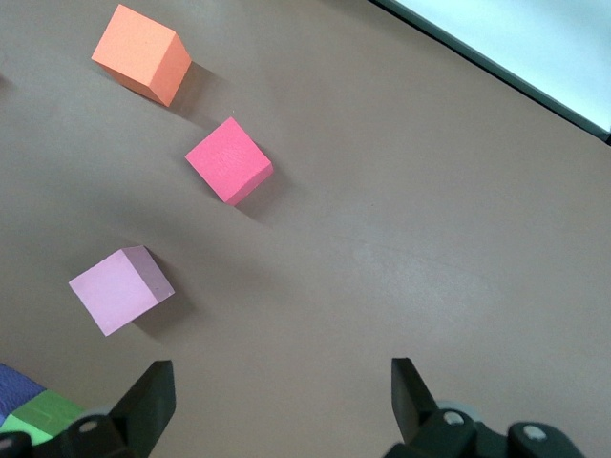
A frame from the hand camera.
**To make the centring error on the purple block near [126, 285] worse, should the camera be rotated left or right?**
right

**Assuming grippers parked at each side edge of the image and the closer one picks things up, will the right gripper pick up the purple block near [126, 285]?**
no

**In a left-right mirrored copy of the photo, which side of the green block near [50, 412] is the orange block near [143, 52] on, right or left?**
left

**If x were measured leftward from the right edge, which of the green block near [50, 412] and the image centre would have the higher x, the object or the centre?**
the object

